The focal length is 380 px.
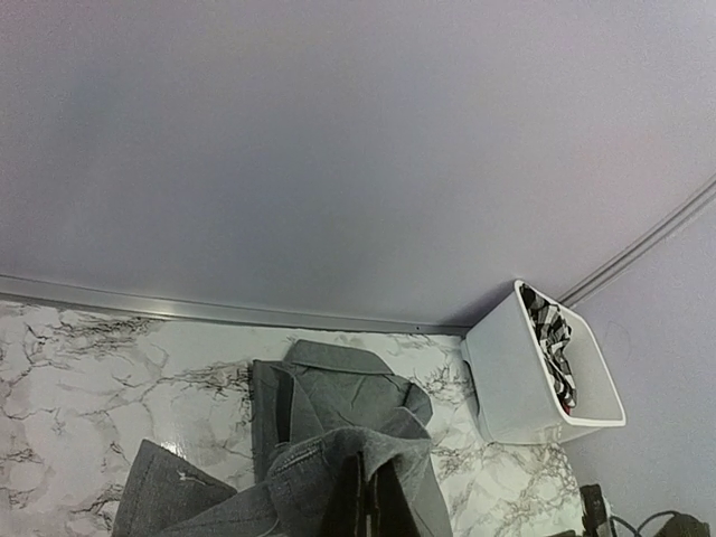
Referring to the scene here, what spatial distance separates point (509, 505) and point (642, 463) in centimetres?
38.5

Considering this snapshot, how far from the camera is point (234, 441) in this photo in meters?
0.366

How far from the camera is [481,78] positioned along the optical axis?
29.4cm

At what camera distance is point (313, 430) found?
15.61 inches

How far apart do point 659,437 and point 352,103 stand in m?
0.883

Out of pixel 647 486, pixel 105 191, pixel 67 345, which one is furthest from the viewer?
pixel 647 486

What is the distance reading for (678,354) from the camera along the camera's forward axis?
2.004 ft

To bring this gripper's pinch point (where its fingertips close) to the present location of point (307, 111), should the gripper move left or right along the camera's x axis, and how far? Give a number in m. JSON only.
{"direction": "left", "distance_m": 0.048}

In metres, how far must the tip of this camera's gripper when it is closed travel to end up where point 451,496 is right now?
0.494

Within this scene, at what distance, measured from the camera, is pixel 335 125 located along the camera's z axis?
302mm

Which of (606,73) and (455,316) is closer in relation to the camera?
(606,73)

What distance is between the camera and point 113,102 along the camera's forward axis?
0.217 metres

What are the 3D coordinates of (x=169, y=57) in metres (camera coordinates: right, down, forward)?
(-0.135, -0.151, 0.207)

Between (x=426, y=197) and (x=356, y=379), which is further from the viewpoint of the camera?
(x=356, y=379)

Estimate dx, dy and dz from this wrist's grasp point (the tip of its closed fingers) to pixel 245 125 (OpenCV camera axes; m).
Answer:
(-0.096, -0.173, 0.183)

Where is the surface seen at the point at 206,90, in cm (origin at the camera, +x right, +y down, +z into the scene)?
(-11.7, -13.7, 23.9)

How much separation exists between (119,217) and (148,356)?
0.154 metres

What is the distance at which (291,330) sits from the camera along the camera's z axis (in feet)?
1.657

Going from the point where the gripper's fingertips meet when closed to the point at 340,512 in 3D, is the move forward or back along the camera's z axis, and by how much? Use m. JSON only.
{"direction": "back", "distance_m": 0.028}

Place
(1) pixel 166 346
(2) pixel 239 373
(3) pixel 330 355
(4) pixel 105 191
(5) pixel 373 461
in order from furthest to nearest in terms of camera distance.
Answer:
(3) pixel 330 355
(2) pixel 239 373
(1) pixel 166 346
(4) pixel 105 191
(5) pixel 373 461

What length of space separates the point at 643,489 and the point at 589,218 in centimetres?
62.9

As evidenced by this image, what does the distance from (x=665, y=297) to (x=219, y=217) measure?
0.875m

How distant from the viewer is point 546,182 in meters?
0.443

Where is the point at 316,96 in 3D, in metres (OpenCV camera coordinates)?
(-0.038, -0.141, 0.273)

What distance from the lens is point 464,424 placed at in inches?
23.43

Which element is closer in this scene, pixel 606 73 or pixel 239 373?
pixel 606 73

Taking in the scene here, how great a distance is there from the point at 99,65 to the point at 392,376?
0.508 meters
